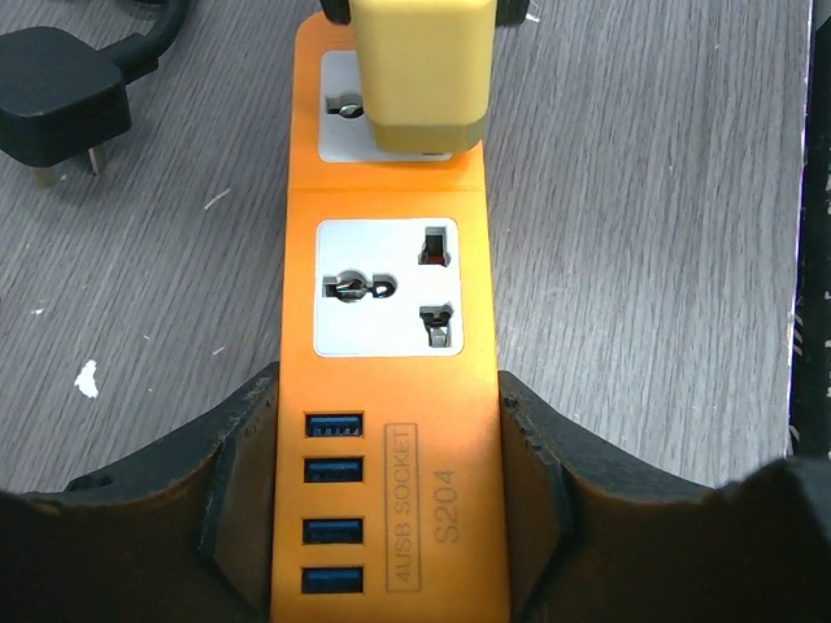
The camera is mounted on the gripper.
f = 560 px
fingertips to the yellow plug at (425,39) along approach axis: 2.0 centimeters
gripper tip distance to the orange power strip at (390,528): 4.4 centimeters
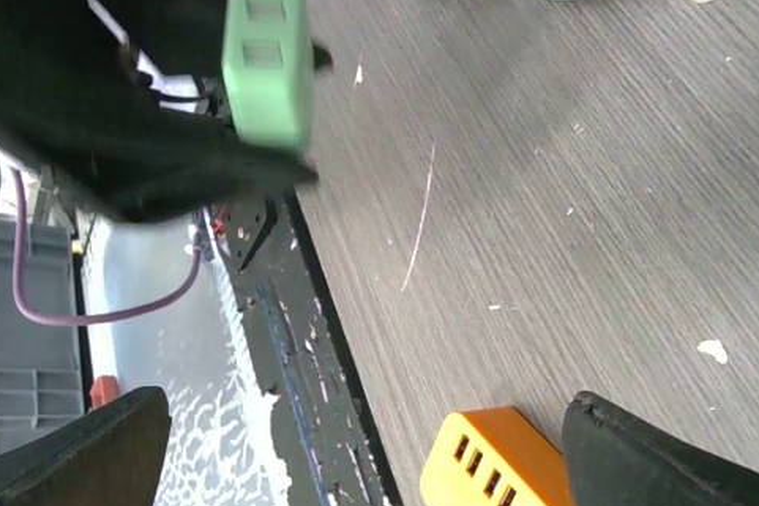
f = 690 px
fingertips to the yellow plug at (496,472) along approach axis: 4.5 centimeters
